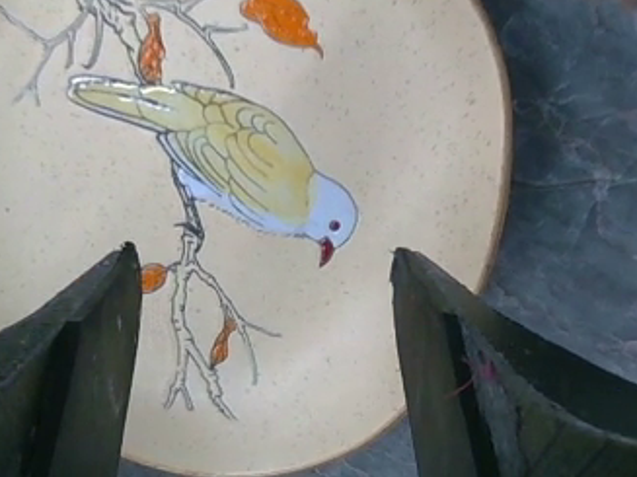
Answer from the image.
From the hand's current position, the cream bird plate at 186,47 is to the left.
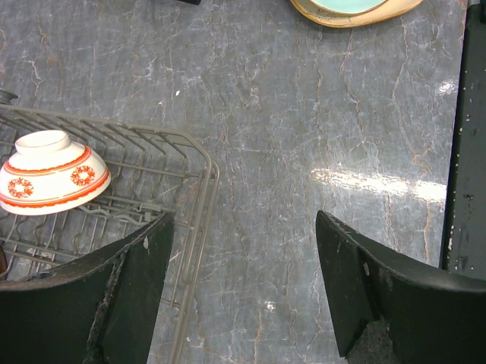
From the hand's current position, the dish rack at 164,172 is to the left.
